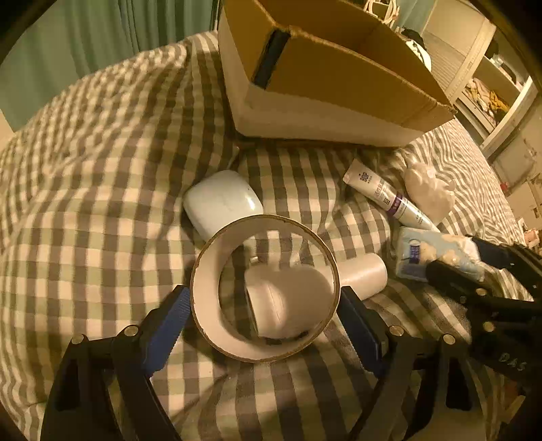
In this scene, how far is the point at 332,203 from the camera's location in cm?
17.0

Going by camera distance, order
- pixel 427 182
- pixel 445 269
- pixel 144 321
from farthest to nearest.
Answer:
pixel 427 182, pixel 445 269, pixel 144 321

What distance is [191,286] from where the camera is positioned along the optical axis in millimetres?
107

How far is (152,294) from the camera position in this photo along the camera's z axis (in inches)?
4.30

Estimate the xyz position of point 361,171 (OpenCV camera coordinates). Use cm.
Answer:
(8.6, -5.2, 17.4)

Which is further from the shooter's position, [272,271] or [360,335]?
[272,271]

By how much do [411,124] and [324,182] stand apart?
0.316 feet

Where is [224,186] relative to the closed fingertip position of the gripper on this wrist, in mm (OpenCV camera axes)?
(-28, -62, 2)

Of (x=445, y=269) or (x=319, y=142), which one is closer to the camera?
(x=445, y=269)

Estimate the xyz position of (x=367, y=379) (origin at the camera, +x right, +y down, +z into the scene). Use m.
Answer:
(0.053, 0.081, 0.082)

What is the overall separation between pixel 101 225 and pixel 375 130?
0.684ft

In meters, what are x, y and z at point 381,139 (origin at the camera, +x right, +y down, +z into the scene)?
(0.099, -0.077, 0.151)

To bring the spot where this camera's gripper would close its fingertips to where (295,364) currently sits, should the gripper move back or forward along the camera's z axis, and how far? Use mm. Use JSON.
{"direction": "back", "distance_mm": 29}

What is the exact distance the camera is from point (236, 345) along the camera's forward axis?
0.103 meters

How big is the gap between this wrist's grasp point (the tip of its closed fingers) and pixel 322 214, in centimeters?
7.2

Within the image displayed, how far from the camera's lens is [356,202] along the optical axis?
0.177 m

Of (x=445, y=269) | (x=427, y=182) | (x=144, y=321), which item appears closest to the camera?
(x=144, y=321)

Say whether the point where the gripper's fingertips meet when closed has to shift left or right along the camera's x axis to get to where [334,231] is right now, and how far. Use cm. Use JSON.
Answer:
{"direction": "right", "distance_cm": 5.5}

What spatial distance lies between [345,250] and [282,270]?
0.211 ft

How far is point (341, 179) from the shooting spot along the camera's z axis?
0.179 m

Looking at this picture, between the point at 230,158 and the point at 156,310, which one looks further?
the point at 230,158

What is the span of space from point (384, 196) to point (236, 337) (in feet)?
0.548

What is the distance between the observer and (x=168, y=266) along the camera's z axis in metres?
0.118

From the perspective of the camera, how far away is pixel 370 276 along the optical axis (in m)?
0.138

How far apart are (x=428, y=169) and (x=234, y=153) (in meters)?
0.183

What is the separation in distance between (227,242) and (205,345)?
6.6 centimetres

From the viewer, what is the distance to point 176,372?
9.4 cm
